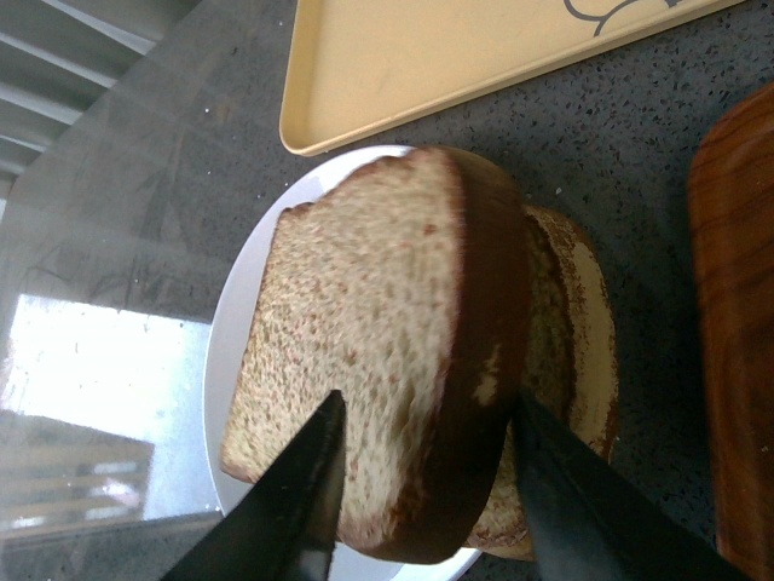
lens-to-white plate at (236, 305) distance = 277 mm.
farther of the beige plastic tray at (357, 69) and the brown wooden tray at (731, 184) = The beige plastic tray.
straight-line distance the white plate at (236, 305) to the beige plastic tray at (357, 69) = 160 mm.
